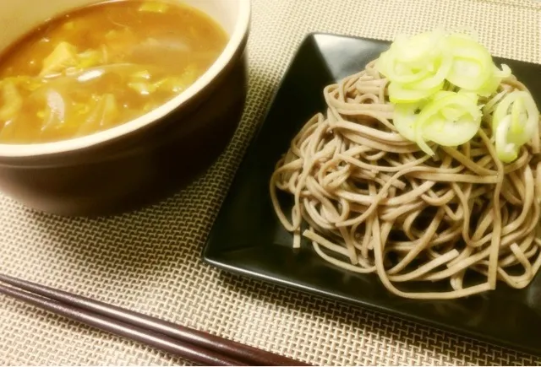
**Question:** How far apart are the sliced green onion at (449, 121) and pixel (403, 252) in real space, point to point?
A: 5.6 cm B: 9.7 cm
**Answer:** A

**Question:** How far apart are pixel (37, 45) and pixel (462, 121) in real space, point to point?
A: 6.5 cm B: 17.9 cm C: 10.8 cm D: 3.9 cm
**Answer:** B

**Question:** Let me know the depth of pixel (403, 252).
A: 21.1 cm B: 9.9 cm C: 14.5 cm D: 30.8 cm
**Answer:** D

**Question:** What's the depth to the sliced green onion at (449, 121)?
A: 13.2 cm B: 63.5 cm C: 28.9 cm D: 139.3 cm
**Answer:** C

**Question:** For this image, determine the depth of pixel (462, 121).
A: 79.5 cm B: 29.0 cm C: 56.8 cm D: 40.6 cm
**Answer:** B

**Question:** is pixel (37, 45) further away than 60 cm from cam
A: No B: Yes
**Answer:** A

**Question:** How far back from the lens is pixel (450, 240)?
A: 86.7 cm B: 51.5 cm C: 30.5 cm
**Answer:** C

